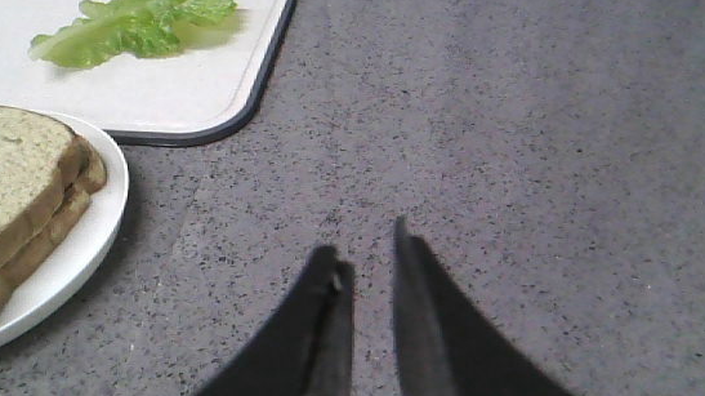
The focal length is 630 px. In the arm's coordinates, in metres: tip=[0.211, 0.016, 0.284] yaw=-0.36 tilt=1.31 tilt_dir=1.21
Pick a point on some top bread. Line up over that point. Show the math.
Top bread: at (25, 174)
Where the gripper would land: (374, 289)
Gap right in the image: about -0.183 m
Gap up in the image: about 0.180 m
Image right, in the arm's axes = (cos(yaw), sin(yaw)) = (cos(-0.36), sin(-0.36)) = (0.936, -0.352)
Image up, in the arm's axes = (-sin(yaw), cos(yaw)) = (0.352, 0.936)
Move = gap right * image right + gap up * image up = -0.183 * (0.936, -0.352) + 0.180 * (0.352, 0.936) = (-0.108, 0.233) m
Goal = tip + move = (0.211, 0.016) + (-0.108, 0.233) = (0.103, 0.249) m
Length of the move = sqrt((-0.108)^2 + 0.233^2) = 0.257 m
Already lined up (within 0.02 m)? 0.257 >= 0.02, so no
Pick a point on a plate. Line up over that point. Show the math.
Plate: at (66, 271)
Where the gripper would land: (374, 289)
Gap right in the image: about -0.157 m
Gap up in the image: about 0.143 m
Image right, in the arm's axes = (cos(yaw), sin(yaw)) = (cos(-0.36), sin(-0.36)) = (0.936, -0.352)
Image up, in the arm's axes = (-sin(yaw), cos(yaw)) = (0.352, 0.936)
Move = gap right * image right + gap up * image up = -0.157 * (0.936, -0.352) + 0.143 * (0.352, 0.936) = (-0.097, 0.189) m
Goal = tip + move = (0.211, 0.016) + (-0.097, 0.189) = (0.114, 0.205) m
Length of the move = sqrt((-0.097)^2 + 0.189^2) = 0.212 m
Already lined up (within 0.02 m)? 0.212 >= 0.02, so no
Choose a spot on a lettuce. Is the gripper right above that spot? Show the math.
Lettuce: at (174, 19)
Where the gripper would land: (374, 289)
Gap right in the image: about -0.151 m
Gap up in the image: about 0.370 m
Image right, in the arm's axes = (cos(yaw), sin(yaw)) = (cos(-0.36), sin(-0.36)) = (0.936, -0.352)
Image up, in the arm's axes = (-sin(yaw), cos(yaw)) = (0.352, 0.936)
Move = gap right * image right + gap up * image up = -0.151 * (0.936, -0.352) + 0.370 * (0.352, 0.936) = (-0.011, 0.399) m
Goal = tip + move = (0.211, 0.016) + (-0.011, 0.399) = (0.200, 0.415) m
Length of the move = sqrt((-0.011)^2 + 0.399^2) = 0.399 m
Lined up (within 0.02 m)? 0.399 >= 0.02, so no
